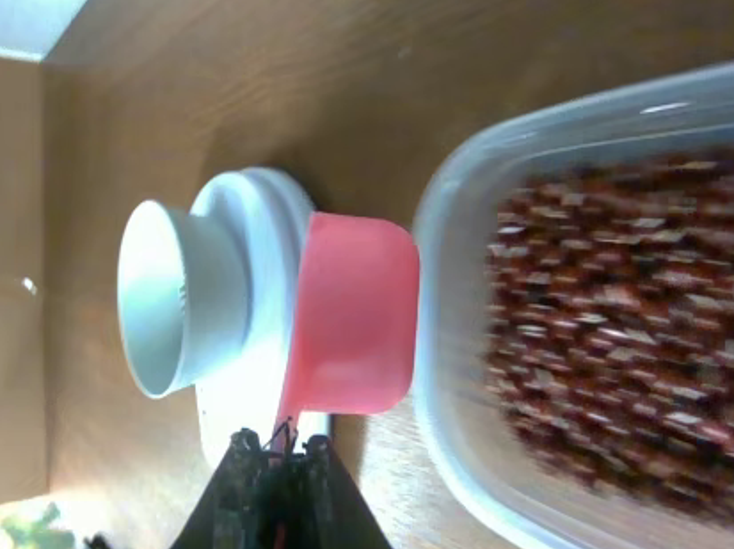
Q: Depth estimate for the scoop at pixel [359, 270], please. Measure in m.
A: 0.118
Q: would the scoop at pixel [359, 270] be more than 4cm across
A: No.
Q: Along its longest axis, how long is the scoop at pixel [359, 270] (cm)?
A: 4.1
